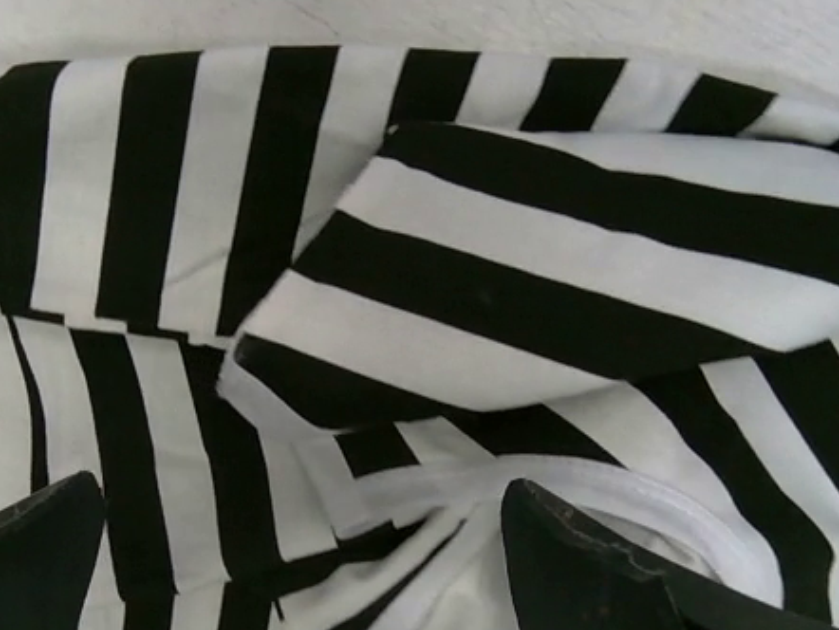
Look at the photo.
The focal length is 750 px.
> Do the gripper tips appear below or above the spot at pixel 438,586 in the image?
above
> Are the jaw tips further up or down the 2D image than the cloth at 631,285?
down
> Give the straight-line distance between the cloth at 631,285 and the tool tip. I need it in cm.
approximately 10.8 centimeters
